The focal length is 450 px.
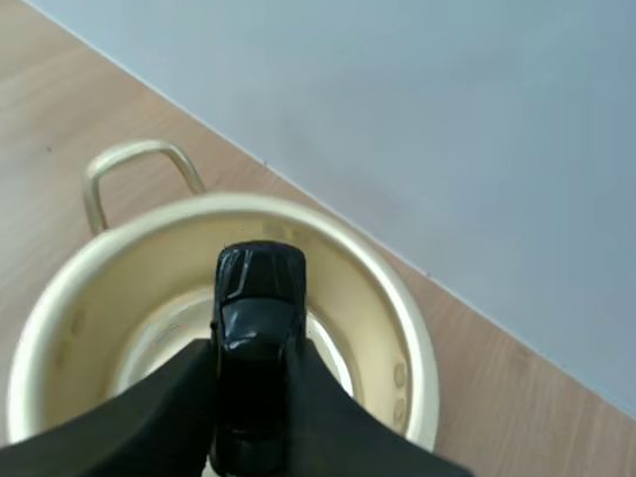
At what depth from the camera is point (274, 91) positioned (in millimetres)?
272

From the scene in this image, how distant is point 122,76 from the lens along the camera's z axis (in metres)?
0.354

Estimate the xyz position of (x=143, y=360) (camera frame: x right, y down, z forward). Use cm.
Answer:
(-8.8, 6.1, 22.2)

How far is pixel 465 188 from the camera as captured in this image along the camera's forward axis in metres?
0.233

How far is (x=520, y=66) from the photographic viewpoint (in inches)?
6.92

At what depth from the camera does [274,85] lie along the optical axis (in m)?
0.269

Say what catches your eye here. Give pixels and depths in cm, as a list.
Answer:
- round gold metal pot (398,337): 18.6 cm
- small black toy car (261,289): 11.4 cm

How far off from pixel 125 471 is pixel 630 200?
0.665 feet

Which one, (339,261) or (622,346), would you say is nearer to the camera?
(339,261)

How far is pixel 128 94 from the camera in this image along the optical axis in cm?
34.3

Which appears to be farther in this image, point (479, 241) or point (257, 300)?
point (479, 241)

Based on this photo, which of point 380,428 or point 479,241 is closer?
point 380,428

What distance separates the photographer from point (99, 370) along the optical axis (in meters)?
0.200

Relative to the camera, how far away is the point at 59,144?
307 mm

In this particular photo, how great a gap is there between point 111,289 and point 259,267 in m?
0.110

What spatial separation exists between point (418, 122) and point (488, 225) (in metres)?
0.067

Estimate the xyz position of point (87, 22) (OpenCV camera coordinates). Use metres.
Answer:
(-0.186, -0.174, 0.352)

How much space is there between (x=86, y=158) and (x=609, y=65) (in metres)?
0.299
